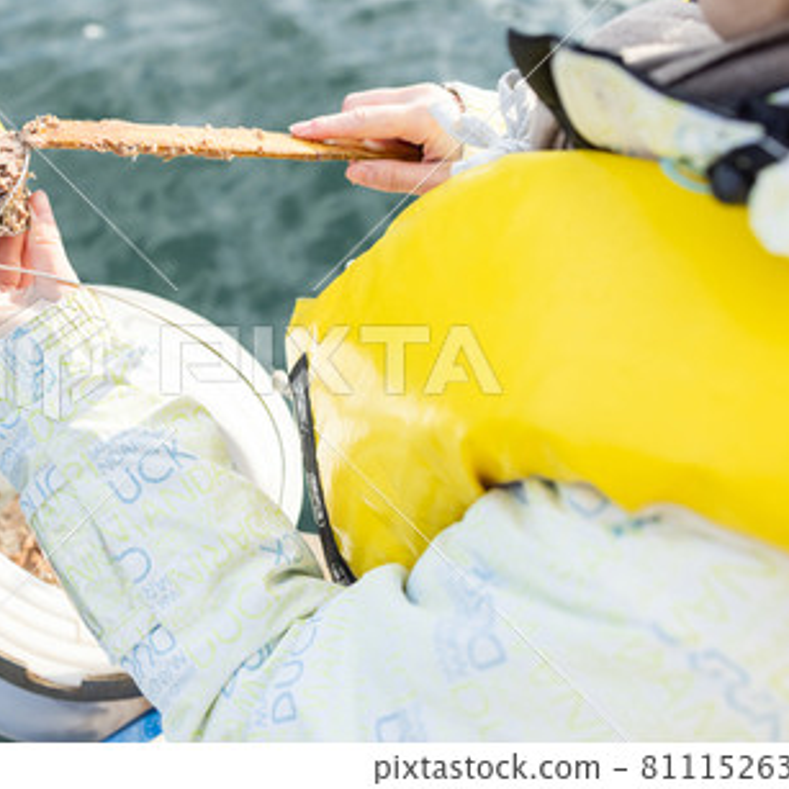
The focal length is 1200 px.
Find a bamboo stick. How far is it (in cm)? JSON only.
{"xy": [199, 142], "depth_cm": 82.6}
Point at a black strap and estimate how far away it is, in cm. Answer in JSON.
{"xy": [314, 471], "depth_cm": 75.9}
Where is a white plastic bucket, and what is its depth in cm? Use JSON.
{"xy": [14, 607], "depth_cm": 89.6}
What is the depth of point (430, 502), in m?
0.609
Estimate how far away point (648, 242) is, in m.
0.532
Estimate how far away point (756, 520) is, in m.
0.499
